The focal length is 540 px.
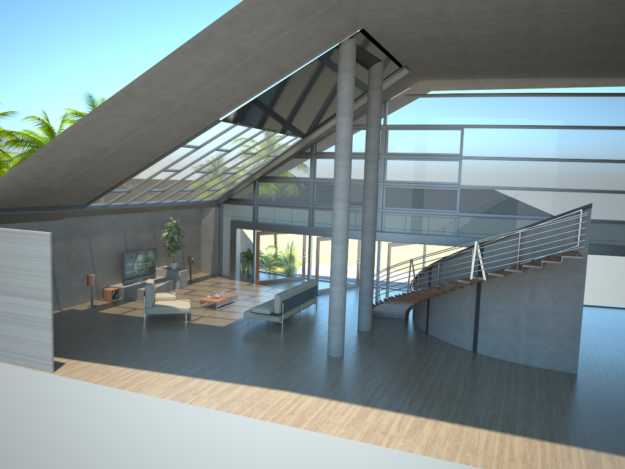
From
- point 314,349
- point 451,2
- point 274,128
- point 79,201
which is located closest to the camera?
point 451,2

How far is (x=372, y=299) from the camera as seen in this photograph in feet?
46.8

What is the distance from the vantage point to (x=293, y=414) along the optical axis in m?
9.11

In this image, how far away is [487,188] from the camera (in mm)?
16771

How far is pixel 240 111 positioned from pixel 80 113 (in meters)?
13.5

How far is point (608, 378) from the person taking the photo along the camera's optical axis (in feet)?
37.2

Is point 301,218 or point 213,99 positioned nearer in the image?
point 213,99

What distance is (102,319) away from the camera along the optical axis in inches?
572

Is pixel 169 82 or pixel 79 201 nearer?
pixel 169 82

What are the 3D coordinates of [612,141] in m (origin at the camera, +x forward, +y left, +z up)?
(15.94, -8.83, 2.72)

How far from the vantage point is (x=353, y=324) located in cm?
1489

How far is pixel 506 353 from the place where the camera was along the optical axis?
40.1 ft

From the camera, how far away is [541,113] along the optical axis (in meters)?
16.3

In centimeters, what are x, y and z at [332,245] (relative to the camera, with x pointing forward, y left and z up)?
(1195, -45, -25)

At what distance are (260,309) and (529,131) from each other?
9.69 meters

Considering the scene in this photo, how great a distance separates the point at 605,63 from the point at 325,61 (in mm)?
7455

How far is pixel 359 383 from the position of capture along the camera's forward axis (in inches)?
418

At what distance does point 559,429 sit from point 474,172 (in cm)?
955

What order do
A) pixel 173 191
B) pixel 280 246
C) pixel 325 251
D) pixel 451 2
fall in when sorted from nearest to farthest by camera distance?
pixel 451 2 < pixel 173 191 < pixel 325 251 < pixel 280 246

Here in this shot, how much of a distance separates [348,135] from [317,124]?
5036 millimetres

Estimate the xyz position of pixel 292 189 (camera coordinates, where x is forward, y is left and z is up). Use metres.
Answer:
(19.33, 0.73, 1.60)

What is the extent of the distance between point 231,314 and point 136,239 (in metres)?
5.00

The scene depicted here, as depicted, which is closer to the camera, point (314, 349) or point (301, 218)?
point (314, 349)
